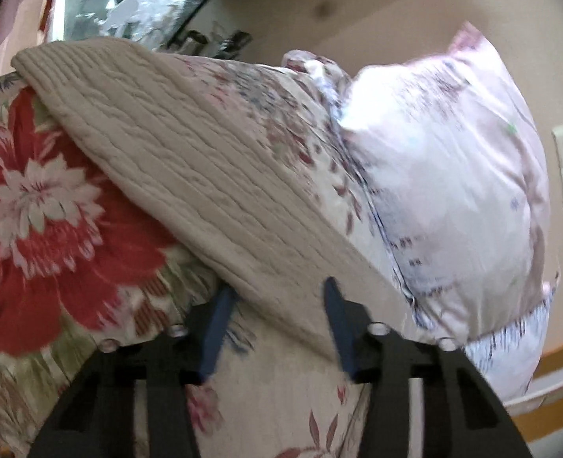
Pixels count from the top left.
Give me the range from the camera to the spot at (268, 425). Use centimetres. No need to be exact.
Roughly 12 centimetres.
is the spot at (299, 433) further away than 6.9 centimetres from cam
Yes
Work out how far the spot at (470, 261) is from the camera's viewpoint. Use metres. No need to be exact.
It's about 0.27 metres away.
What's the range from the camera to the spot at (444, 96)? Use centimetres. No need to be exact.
The camera is 25 centimetres from the spot at (444, 96).
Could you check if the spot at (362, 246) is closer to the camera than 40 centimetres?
Yes
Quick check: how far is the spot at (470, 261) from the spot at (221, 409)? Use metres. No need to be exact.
About 0.35 metres, straight-line.
